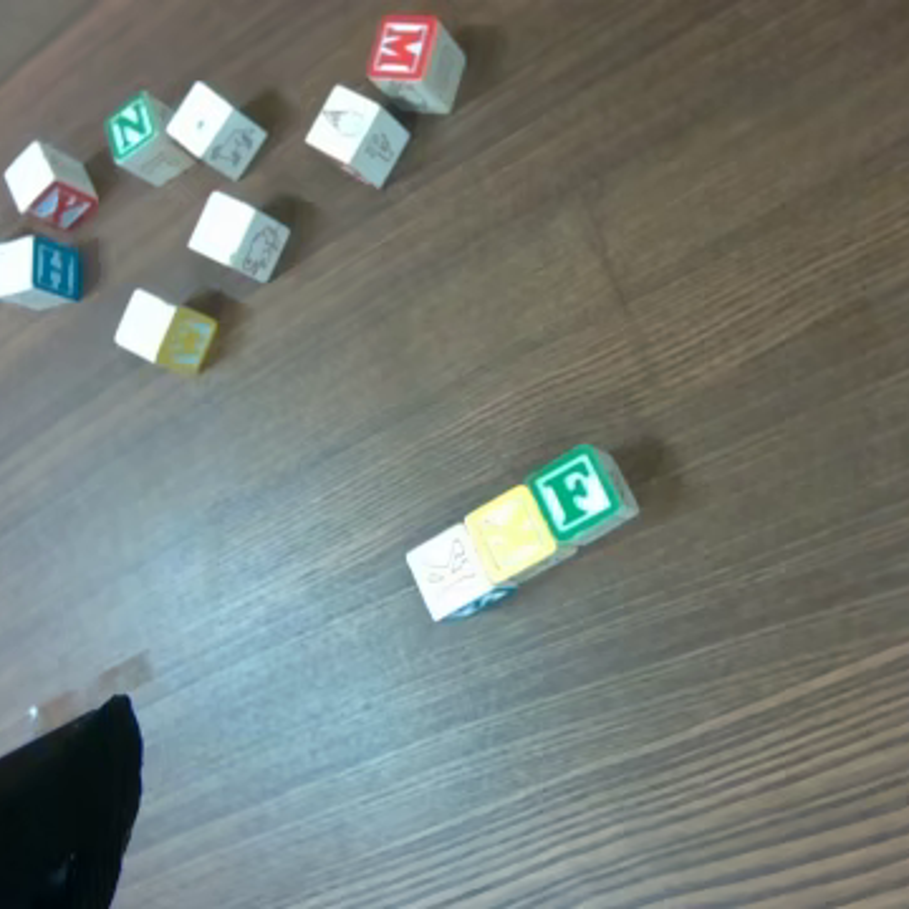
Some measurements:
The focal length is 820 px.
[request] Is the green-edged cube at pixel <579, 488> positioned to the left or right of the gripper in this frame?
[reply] right
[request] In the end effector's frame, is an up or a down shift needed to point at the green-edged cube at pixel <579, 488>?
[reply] down
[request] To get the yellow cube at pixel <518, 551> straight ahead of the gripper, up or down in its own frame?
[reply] down
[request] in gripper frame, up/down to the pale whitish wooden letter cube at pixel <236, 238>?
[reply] up by 0.3 centimetres
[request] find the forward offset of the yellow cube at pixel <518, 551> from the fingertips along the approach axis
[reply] 19.9 centimetres
